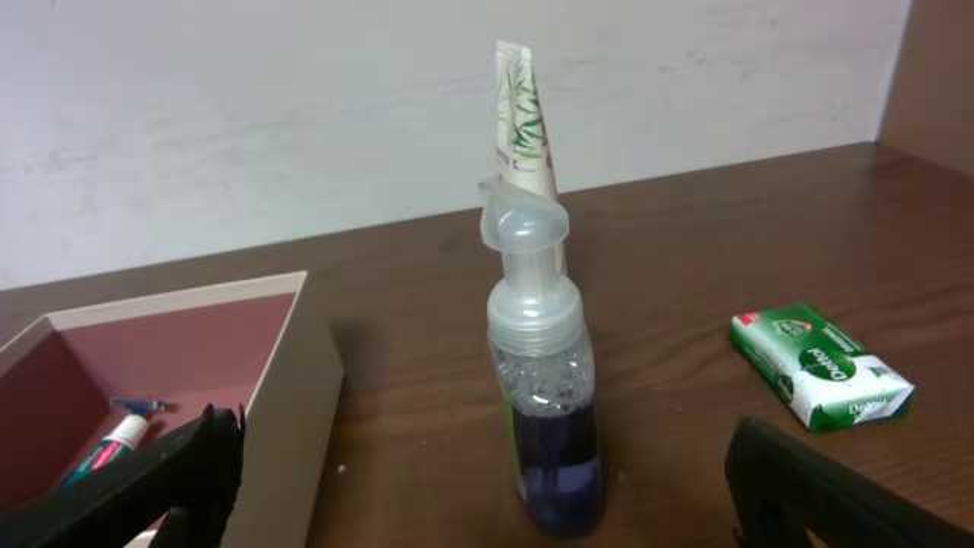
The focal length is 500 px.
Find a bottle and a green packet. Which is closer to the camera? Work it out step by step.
Bottle: at (536, 320), depth ≈ 19.4 cm
Green packet: at (837, 385), depth ≈ 27.3 cm
Depths: 19.4 < 27.3
Closer to the camera: bottle
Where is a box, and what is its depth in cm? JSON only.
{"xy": [224, 344], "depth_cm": 34.9}
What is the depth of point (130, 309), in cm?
33.5
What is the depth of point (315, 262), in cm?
55.3
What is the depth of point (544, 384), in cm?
19.9
